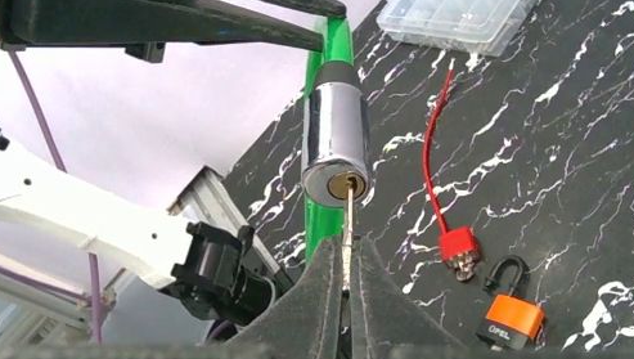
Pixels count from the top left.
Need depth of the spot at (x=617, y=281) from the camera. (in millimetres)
Estimated at 436 millimetres.

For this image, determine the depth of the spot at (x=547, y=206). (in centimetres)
I'd estimate 51.1 centimetres.

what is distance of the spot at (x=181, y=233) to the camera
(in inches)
22.4 inches.

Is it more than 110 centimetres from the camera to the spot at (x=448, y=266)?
Nope.

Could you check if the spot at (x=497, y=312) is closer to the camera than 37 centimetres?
Nope.

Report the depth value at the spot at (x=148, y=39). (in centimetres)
22.1 centimetres.

